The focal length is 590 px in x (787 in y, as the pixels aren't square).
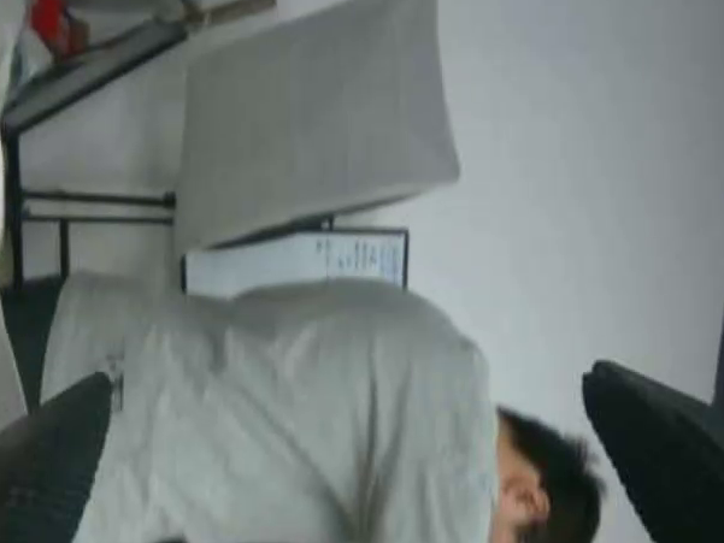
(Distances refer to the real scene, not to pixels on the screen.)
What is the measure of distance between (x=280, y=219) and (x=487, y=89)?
144.5 centimetres

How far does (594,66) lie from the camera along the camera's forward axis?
2.584m

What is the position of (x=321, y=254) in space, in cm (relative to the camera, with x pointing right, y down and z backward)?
(-16.3, -4.7, -229.8)

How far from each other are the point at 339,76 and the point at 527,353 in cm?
151.1

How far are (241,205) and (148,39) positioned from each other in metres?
1.148

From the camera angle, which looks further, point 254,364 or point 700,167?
point 700,167

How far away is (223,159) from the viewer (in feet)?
4.906

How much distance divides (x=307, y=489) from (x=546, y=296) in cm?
195.6

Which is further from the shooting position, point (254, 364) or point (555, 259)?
point (555, 259)

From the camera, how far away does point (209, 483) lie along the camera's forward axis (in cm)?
81.2

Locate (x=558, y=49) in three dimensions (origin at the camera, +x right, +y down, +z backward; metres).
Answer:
(0.823, -0.696, -2.565)

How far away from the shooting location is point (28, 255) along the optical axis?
2.500 meters

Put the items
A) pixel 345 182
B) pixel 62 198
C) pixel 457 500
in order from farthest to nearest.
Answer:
pixel 62 198, pixel 345 182, pixel 457 500

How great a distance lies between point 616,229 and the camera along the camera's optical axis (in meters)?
2.608

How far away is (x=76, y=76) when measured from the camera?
2176 mm

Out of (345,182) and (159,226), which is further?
(159,226)

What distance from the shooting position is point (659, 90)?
261.4cm

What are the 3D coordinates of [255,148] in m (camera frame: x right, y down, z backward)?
(-0.269, -0.232, -1.462)

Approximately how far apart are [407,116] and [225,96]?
0.537 meters

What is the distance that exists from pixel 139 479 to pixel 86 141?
2.154 metres

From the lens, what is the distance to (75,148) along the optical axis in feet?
8.465

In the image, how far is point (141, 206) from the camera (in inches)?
101.51

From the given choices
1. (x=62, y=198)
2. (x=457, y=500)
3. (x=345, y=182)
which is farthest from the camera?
(x=62, y=198)
